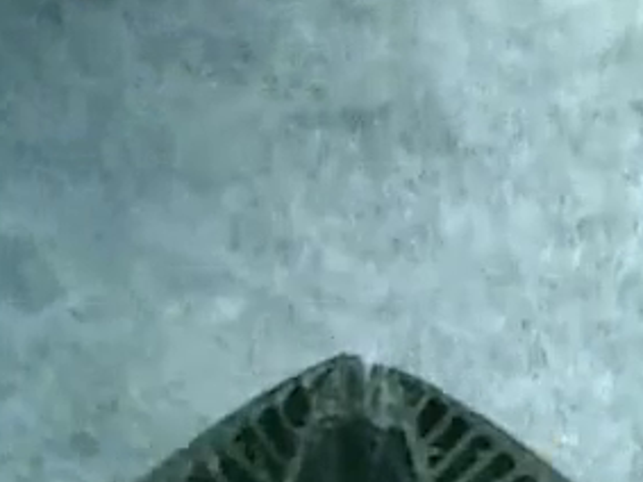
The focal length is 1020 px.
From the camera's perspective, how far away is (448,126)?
18.7 centimetres

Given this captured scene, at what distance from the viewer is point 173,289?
16.8 centimetres

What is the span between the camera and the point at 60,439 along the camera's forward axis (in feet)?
0.52

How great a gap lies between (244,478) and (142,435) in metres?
0.06

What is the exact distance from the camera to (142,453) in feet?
0.52

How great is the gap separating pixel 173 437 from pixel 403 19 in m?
0.09

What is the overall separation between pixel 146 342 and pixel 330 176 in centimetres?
4.2

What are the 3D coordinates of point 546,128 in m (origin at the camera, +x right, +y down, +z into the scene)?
(0.043, -0.021, 0.191)

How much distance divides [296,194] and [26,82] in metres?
0.05

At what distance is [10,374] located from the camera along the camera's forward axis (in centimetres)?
16.0

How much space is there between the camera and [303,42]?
18.7 cm

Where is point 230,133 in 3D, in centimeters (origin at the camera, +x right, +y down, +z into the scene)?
(-1.6, -1.9, 17.8)

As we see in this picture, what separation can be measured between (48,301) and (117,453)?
2.6 centimetres

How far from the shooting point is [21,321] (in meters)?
0.16

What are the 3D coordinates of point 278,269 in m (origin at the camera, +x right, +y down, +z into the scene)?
(-0.007, 0.005, 0.172)

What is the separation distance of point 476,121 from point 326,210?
1.37 inches

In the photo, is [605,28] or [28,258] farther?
[605,28]

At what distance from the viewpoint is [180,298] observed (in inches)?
6.61

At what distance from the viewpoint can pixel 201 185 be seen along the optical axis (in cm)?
17.5

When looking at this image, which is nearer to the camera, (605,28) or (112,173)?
(112,173)

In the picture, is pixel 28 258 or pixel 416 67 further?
pixel 416 67
